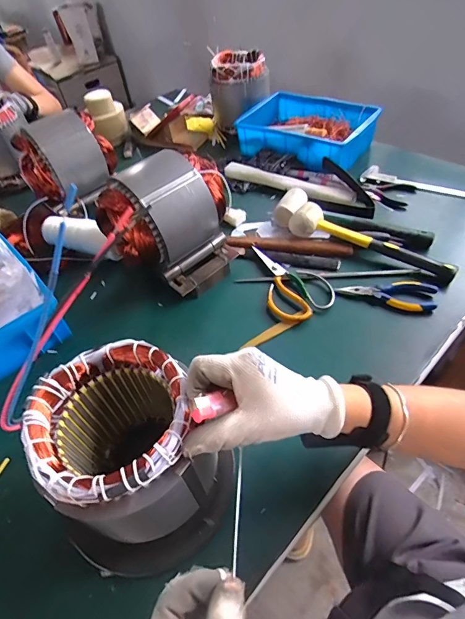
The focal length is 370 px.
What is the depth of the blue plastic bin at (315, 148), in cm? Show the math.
Edge pixels: (236, 121), (371, 143)
True size across the view: about 34.2 cm
Apparent size = sqrt((371 - 236)^2 + (143 - 121)^2) = 137 px
Distance from the camera = focal length * true size / apparent size = 370 * 34.2 / 137 = 92.4 cm
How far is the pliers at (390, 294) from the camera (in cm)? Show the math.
Edge pixels: (334, 291), (431, 299)
True size across the view: about 15.4 cm
Apparent size = sqrt((431 - 334)^2 + (299 - 291)^2) = 97 px
Distance from the camera = focal length * true size / apparent size = 370 * 15.4 / 97 = 58.7 cm
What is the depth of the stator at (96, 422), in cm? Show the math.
Edge pixels: (123, 339), (123, 543)
True size across the view: about 20.2 cm
Apparent size = 543 - 339 = 204 px
Distance from the camera = focal length * true size / apparent size = 370 * 20.2 / 204 = 36.6 cm
